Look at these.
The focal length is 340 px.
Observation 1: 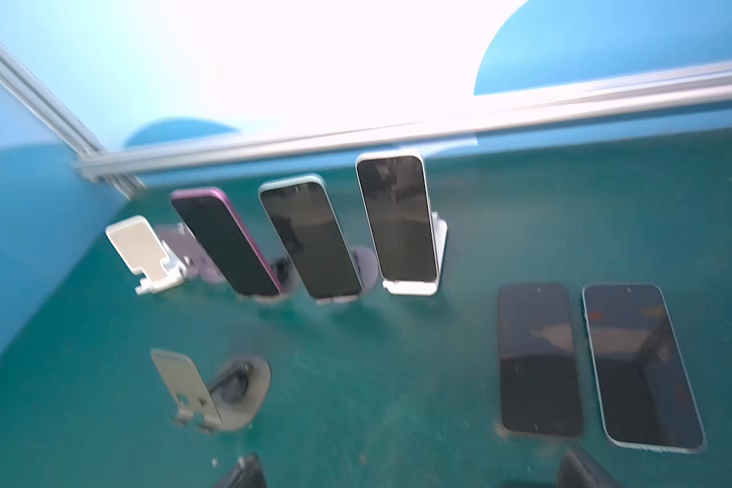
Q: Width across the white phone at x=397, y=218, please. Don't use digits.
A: Seven centimetres.
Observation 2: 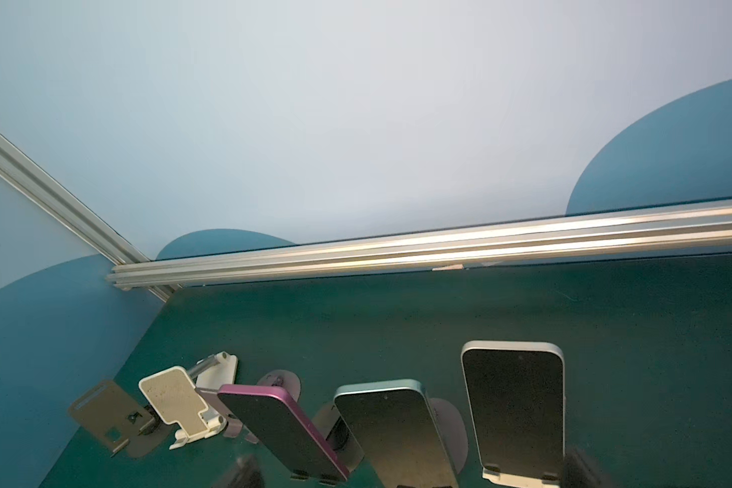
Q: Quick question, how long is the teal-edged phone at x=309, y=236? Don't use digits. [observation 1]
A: Fifteen centimetres.
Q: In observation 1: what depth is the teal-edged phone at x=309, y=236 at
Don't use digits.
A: Thirty-six centimetres.
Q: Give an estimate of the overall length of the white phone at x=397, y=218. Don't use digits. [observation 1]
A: Sixteen centimetres.
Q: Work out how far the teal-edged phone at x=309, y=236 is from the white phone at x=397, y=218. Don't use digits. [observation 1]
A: Ten centimetres.
